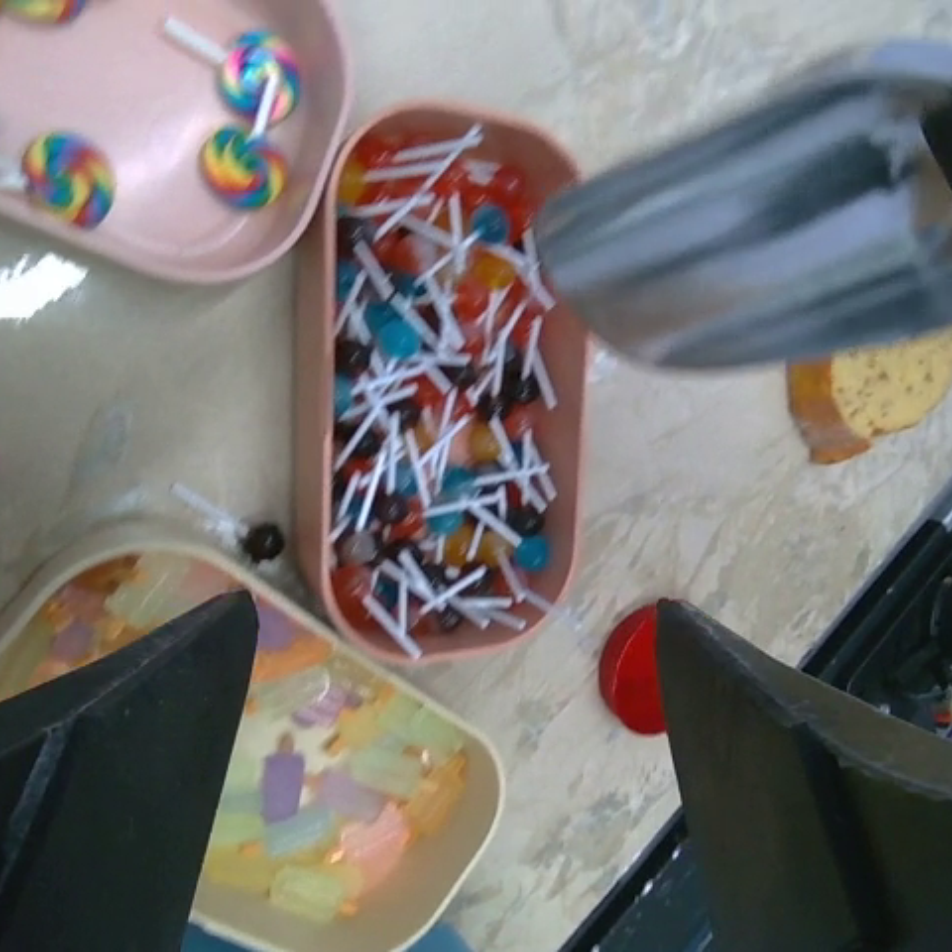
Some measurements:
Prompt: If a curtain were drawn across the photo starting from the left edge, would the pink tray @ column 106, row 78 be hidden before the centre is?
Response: Yes

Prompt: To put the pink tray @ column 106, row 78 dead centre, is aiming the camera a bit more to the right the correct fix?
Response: No

